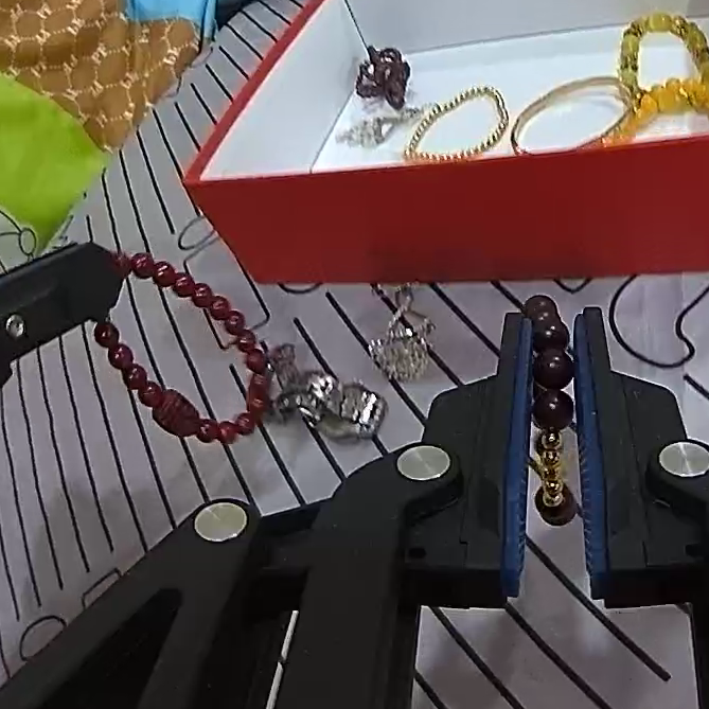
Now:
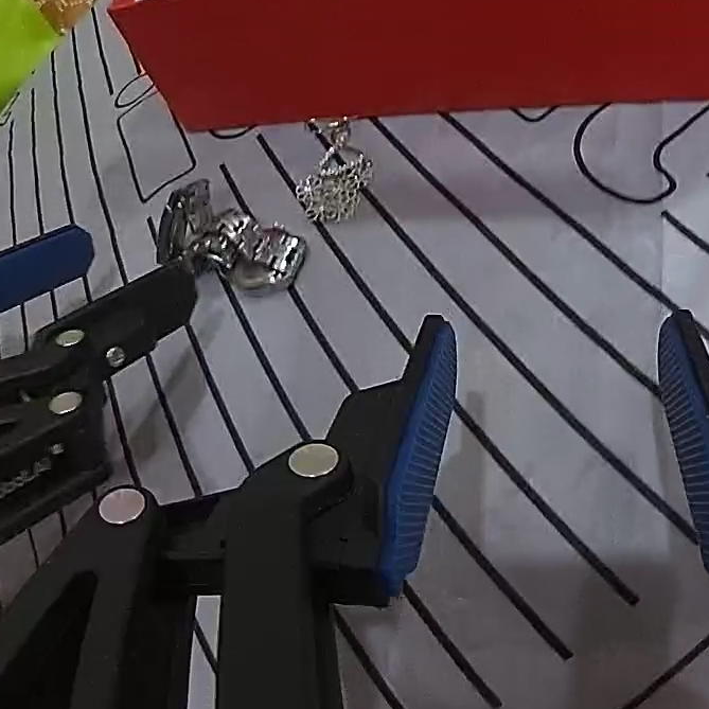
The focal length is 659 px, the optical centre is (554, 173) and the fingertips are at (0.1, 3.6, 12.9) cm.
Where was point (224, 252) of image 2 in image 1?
[313, 407]
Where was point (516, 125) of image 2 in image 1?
[558, 295]
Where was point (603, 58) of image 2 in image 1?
[629, 240]
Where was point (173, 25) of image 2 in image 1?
[240, 203]
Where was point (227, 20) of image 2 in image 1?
[292, 205]
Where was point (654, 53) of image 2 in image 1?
[673, 235]
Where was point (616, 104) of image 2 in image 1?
[642, 275]
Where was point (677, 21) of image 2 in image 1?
[692, 216]
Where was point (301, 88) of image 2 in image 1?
[362, 258]
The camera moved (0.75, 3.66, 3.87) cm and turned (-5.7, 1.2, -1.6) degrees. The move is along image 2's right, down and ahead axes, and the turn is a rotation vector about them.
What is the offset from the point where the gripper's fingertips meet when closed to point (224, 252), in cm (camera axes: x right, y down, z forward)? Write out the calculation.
Match in image 1: (313, 407)
Lens distortion: too large to triangulate
Depth ≈ 18.5 cm
Right of the camera ≈ -10.2 cm
Down from the camera ≈ 2.4 cm
Offset = (right, down, depth) − fingertips = (-10.2, 2.4, 18.5) − (0.1, 3.6, 12.9) = (-10.3, -1.2, 5.6) cm
If I closed now, would that point be between the fingertips? no
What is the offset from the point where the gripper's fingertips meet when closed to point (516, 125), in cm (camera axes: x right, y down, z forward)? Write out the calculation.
Match in image 1: (558, 295)
Lens distortion: small
Without the rotation = (558, 295) rotated by (5.7, -1.2, 1.6) degrees = (542, 228)
Disparity in y = 228 − 125 = 103 px
Pixels from centre = 228 − 173 = 55 px
Depth = (focal length × move down − pixels from centre × move ahead) ÷ disparity = (659 × 3.66 − 55 × 3.87) ÷ 103 = (2411.94 − 212.85) ÷ 103 = 2199.09 ÷ 103 = 21.4 cm
Right of the camera = (x − centre x) × depth ÷ focal length = (516 − 554) × 21.4 ÷ 659 = -1.2 cm
Down from the camera = (y − centre y) × depth ÷ focal length = (125 − 173) × 21.4 ÷ 659 = -1.6 cm
Offset = (right, down, depth) − fingertips = (-1.2, -1.6, 21.4) − (0.1, 3.6, 12.9) = (-1.3, -5.2, 8.5) cm
If I closed now, would that point be between the fingertips? no
